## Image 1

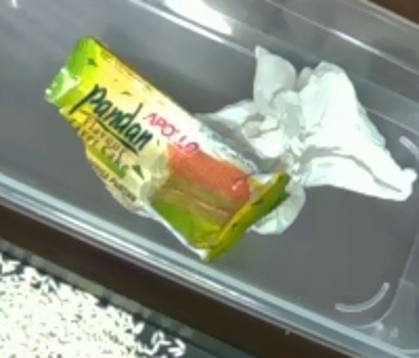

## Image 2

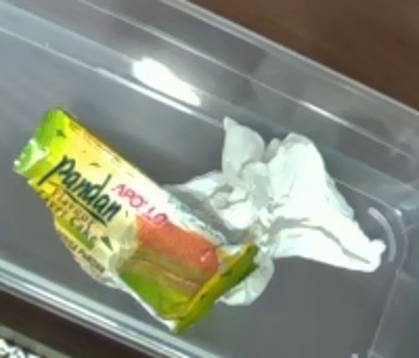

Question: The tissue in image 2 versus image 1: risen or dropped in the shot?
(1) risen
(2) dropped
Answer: (2) dropped

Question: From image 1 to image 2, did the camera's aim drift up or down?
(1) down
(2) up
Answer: (2) up

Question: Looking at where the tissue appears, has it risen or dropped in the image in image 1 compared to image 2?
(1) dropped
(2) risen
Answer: (2) risen

